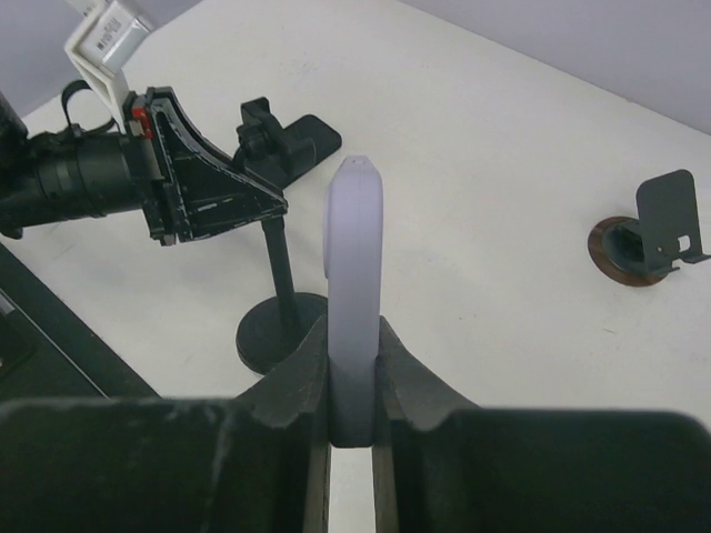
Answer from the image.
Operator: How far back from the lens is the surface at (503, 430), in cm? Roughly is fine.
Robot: 3 centimeters
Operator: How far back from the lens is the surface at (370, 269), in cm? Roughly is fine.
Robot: 10 centimeters
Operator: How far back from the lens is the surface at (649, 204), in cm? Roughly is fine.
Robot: 44 centimeters
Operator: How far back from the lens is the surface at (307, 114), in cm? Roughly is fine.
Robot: 61 centimeters
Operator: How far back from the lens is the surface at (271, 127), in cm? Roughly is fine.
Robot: 33 centimeters
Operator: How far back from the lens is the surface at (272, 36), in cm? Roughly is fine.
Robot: 71 centimeters
